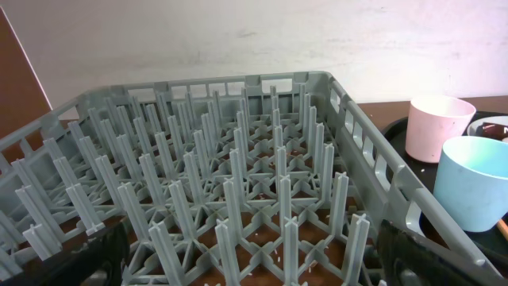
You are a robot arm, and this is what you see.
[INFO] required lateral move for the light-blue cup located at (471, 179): Right
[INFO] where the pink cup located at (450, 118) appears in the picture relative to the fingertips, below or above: Above
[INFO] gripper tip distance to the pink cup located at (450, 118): 35 centimetres
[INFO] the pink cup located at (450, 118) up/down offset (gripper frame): Down: 4 centimetres
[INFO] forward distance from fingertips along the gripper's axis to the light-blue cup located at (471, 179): 13 centimetres
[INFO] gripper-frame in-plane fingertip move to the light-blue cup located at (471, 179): Right: 21 centimetres, down: 7 centimetres
